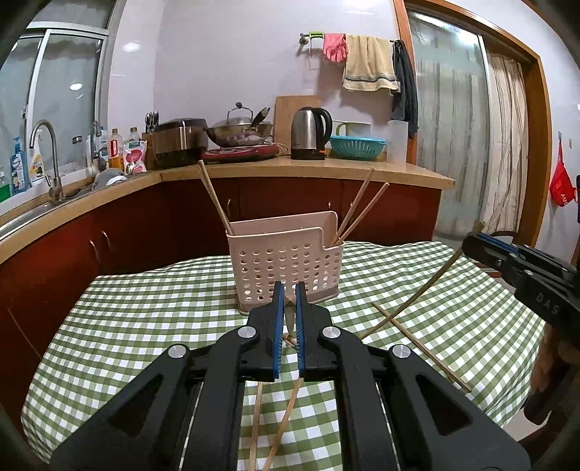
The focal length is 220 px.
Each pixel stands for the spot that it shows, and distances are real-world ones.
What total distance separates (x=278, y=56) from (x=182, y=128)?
72.0cm

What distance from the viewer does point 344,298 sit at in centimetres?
39.5

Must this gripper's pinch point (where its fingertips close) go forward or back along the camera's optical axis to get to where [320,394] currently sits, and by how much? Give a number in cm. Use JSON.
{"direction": "forward", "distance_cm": 8.9}

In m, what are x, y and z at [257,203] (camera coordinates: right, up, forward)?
(-0.116, 0.112, 0.788)

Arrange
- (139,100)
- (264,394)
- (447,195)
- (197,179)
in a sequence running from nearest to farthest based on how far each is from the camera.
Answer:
(264,394) → (197,179) → (139,100) → (447,195)

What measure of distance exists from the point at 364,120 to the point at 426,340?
1163 millimetres

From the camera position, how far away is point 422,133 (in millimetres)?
1216

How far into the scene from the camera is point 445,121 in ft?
3.730

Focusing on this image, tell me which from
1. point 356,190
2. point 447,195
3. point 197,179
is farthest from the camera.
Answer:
point 447,195

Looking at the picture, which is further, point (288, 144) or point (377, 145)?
point (288, 144)

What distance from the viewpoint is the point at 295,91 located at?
1091mm

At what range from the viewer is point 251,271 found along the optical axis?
326 mm

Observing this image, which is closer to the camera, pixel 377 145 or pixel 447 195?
pixel 377 145

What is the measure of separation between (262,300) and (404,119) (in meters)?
1.149

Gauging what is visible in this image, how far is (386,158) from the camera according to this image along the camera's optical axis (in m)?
1.055

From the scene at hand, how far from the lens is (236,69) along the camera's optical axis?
1073 millimetres

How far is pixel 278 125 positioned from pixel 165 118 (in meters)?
0.860

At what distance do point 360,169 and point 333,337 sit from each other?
0.679 meters

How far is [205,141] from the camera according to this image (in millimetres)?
1006

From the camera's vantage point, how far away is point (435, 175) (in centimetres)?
67.8

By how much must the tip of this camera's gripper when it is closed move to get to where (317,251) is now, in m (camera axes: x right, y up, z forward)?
(0.043, 0.009, 0.212)

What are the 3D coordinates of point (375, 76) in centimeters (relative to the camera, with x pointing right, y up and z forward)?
(45.0, 83.5, 90.0)

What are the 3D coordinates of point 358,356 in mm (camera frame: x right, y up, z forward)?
(22, -39, 61)

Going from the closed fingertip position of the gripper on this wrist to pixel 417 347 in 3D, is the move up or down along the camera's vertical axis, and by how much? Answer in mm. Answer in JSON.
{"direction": "down", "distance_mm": 136}

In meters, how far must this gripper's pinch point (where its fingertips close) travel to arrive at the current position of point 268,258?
0.197

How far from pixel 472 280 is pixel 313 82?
3.973ft

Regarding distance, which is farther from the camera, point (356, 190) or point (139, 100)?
point (139, 100)
